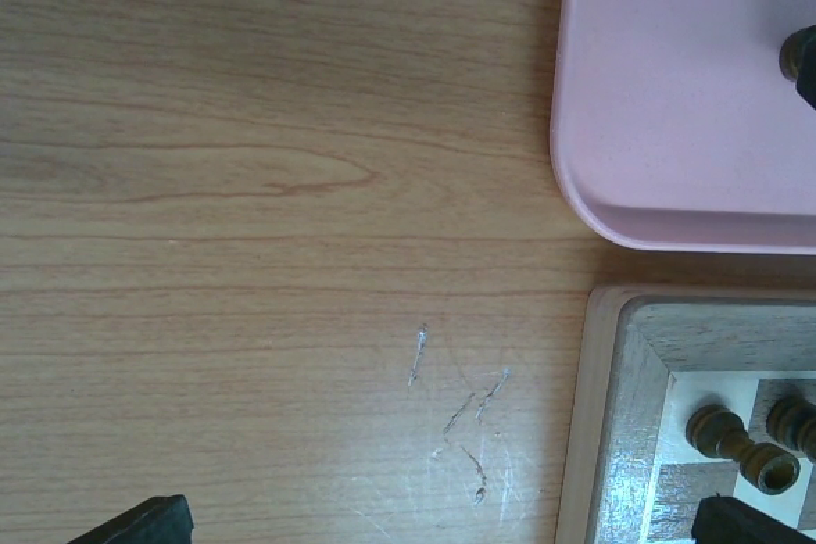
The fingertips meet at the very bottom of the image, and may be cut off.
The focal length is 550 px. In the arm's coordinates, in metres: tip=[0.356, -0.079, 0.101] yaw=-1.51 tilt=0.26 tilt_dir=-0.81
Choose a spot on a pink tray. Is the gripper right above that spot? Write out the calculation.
Pink tray: pixel (689, 146)
Going straight down, the gripper lands at: (388, 371)
Offset right in the picture: about 0.098 m
Offset up in the picture: about 0.071 m
Picture right, in the arm's axes = (cos(yaw), sin(yaw)) = (cos(-1.51), sin(-1.51)) = (0.061, -0.998)
Picture up, in the arm's axes = (-sin(yaw), cos(yaw)) = (0.998, 0.061)
Move = offset right * picture right + offset up * picture up = 0.098 * (0.061, -0.998) + 0.071 * (0.998, 0.061) = (0.077, -0.093) m
Goal = tip + move = (0.356, -0.079) + (0.077, -0.093) = (0.433, -0.172) m
Length of the move = sqrt(0.077^2 + (-0.093)^2) = 0.121 m
Lined up (within 0.02 m)? 0.121 >= 0.02, so no
